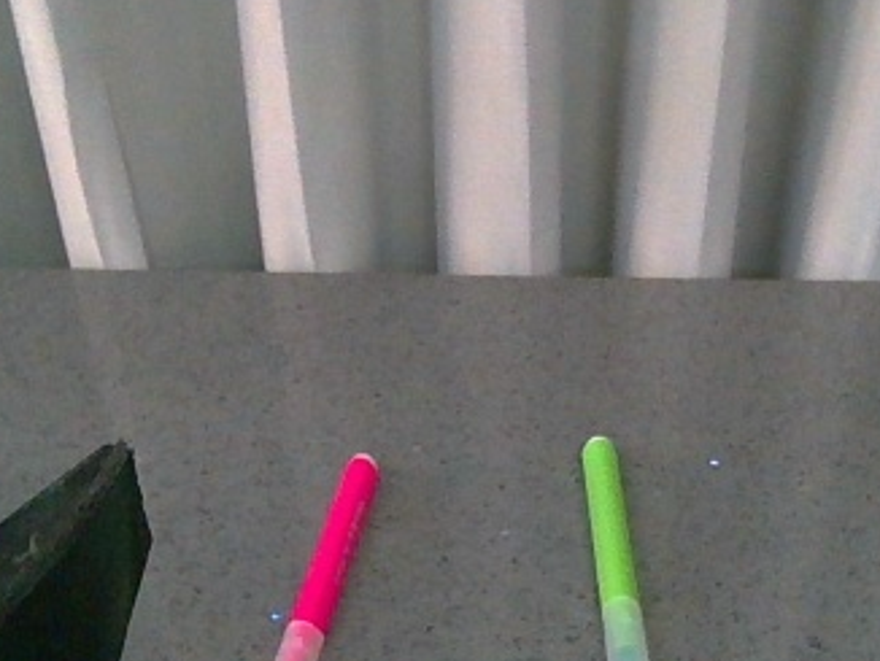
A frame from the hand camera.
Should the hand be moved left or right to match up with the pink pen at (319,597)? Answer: Left
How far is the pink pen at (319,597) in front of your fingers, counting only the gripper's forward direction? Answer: 22.0 cm
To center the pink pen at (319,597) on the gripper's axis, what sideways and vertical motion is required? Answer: 7.1 cm to the left, 26.4 cm down
